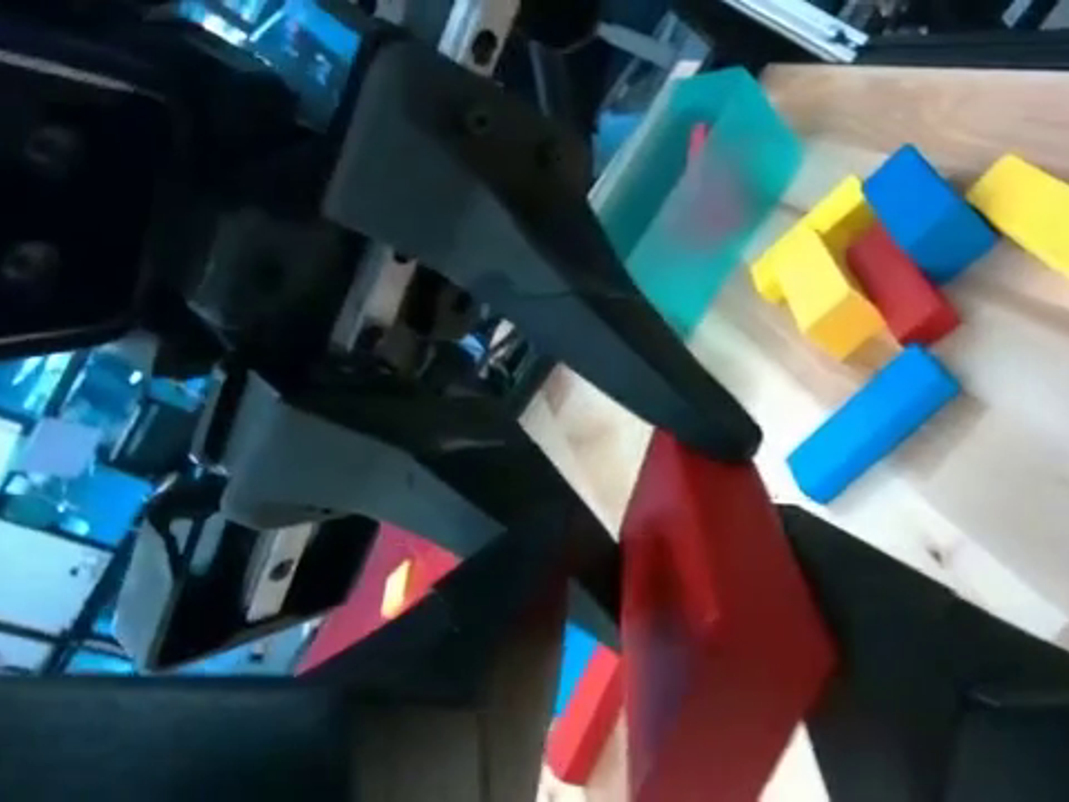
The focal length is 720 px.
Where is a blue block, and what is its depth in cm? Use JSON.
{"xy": [911, 388], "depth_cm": 28.6}
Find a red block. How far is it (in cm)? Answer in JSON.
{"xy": [920, 315], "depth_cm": 29.9}
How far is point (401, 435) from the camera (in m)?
0.13
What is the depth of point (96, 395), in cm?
387.5
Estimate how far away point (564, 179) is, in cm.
14.2
